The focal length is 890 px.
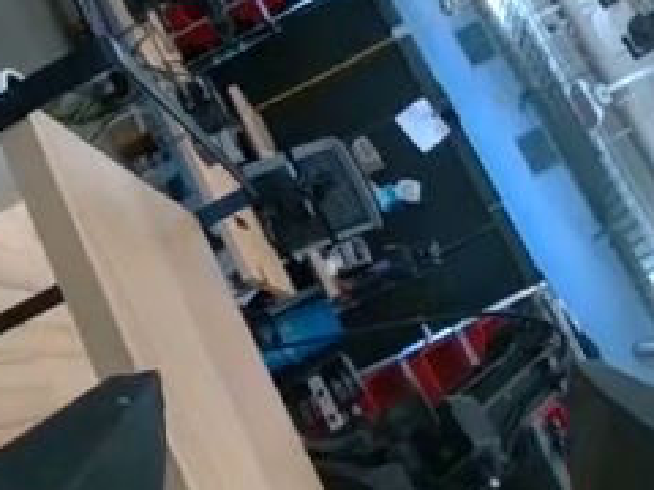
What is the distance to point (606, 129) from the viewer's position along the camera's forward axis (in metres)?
4.355

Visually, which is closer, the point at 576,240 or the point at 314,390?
the point at 314,390

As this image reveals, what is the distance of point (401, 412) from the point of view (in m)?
0.586

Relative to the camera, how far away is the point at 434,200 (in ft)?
14.509

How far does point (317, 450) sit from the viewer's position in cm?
53.3

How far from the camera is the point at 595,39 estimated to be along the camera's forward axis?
436.6 cm

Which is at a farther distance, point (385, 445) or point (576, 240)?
point (576, 240)

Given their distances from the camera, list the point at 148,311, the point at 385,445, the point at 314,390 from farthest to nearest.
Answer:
1. the point at 314,390
2. the point at 385,445
3. the point at 148,311

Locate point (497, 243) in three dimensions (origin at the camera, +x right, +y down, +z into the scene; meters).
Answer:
(0.832, -0.004, 4.381)

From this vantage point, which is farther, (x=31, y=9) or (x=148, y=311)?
(x=31, y=9)

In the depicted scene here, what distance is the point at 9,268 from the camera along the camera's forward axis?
572 mm

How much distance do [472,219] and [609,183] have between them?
2.225ft

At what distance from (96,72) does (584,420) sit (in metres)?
0.205

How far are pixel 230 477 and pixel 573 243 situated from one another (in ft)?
13.985

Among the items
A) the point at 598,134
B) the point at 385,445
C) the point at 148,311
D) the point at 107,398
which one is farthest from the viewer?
the point at 598,134

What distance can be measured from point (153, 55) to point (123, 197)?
200.6cm

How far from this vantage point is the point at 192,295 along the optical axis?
0.356 meters

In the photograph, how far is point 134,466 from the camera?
86 millimetres

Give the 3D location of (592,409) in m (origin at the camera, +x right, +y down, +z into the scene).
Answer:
(0.029, 0.018, 0.099)

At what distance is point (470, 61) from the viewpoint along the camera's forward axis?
14.868ft

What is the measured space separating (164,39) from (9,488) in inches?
100.21

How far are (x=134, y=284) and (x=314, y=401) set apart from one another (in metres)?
0.336

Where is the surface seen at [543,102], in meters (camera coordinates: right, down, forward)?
(1.076, -0.711, 4.458)
